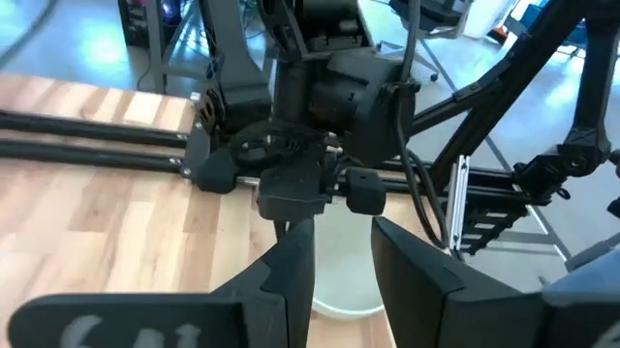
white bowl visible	yes
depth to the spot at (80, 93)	53.9 cm
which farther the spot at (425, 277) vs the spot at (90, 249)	the spot at (90, 249)
